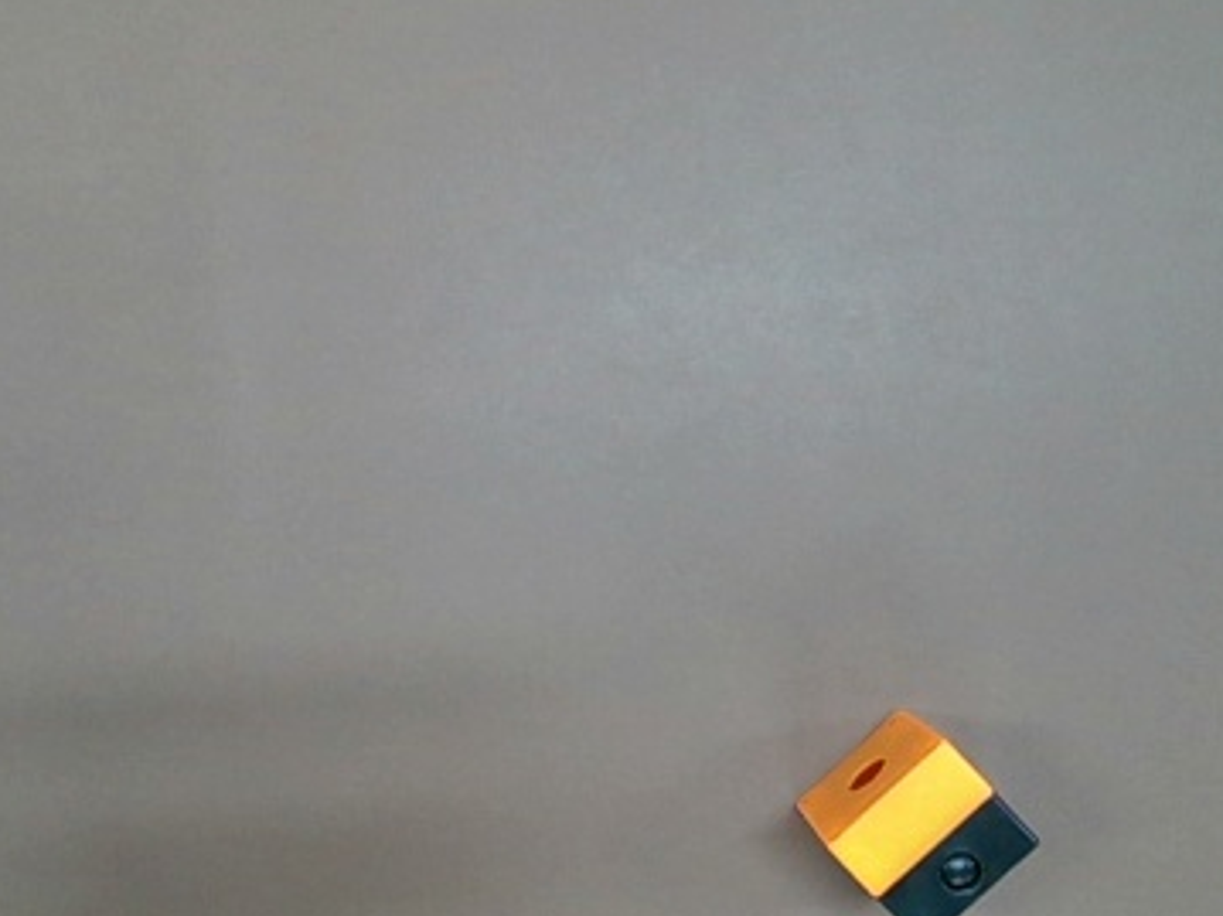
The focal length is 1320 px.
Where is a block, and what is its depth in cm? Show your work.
Pixel: (904, 812)
Endpoints: (849, 753), (982, 894)
Apparent size = √((982 − 849)² + (894 − 753)²) = 194 px
Real size ≈ 8.9 cm
Depth = focal length × real size ÷ apparent size = 1320 × 8.9 ÷ 194 = 60.6 cm
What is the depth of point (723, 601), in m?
0.652
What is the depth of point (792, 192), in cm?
63.4
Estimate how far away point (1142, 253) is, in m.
0.633
